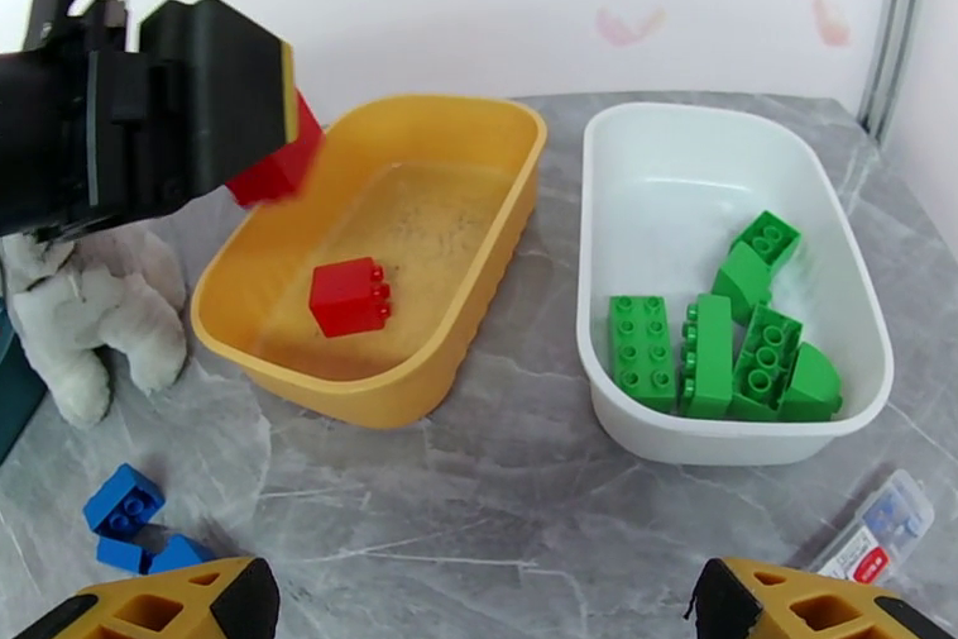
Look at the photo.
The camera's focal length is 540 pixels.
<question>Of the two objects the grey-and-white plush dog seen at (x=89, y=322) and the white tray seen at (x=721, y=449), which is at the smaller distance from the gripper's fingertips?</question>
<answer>the white tray</answer>
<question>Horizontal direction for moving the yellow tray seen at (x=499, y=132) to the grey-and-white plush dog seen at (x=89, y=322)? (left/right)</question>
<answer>left</answer>
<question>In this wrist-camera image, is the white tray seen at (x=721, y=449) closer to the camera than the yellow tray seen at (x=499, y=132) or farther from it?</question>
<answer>closer</answer>
